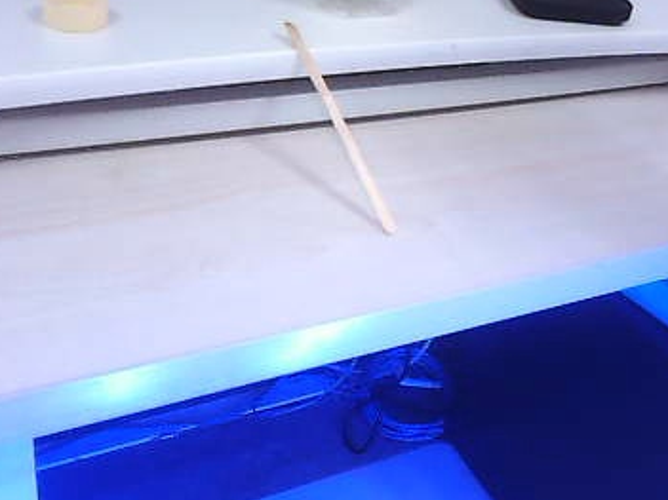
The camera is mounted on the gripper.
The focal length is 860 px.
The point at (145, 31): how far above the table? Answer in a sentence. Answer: Its height is 0 mm.
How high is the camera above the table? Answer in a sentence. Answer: The camera is at 198 mm.
